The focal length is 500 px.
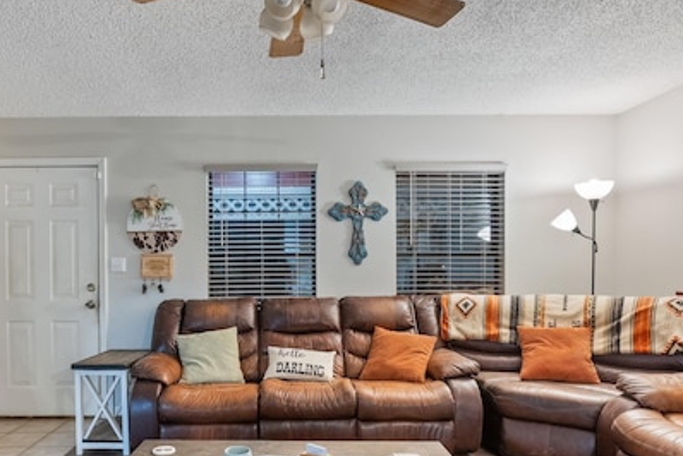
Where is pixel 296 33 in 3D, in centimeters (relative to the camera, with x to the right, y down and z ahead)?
(-19, -75, 203)

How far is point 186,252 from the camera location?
152 inches

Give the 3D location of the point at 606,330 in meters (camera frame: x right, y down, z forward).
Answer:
(1.76, 0.71, 3.57)

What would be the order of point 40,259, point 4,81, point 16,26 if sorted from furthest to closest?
point 40,259, point 4,81, point 16,26

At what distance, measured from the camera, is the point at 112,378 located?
3.50 m

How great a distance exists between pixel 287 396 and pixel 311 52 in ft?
6.57

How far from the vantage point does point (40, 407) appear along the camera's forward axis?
3.63 metres

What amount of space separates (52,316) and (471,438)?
3.22 m

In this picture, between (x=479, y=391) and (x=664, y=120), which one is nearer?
(x=479, y=391)

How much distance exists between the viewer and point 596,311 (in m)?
3.64

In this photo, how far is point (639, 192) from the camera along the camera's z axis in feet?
13.6

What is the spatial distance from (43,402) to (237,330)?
1.76 metres

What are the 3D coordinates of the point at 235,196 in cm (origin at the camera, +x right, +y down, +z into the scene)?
(-86, -25, 399)

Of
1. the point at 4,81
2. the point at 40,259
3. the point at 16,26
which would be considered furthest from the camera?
the point at 40,259

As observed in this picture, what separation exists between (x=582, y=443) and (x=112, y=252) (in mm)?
3452

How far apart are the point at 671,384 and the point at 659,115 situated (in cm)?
207

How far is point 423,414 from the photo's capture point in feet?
9.76

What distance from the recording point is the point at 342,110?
3.99 metres

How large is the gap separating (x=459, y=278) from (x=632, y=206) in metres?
1.39

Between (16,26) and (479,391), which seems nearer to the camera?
(16,26)

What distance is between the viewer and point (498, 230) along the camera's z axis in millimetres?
4272

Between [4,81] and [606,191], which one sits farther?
[606,191]

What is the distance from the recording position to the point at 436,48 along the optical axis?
3.00m
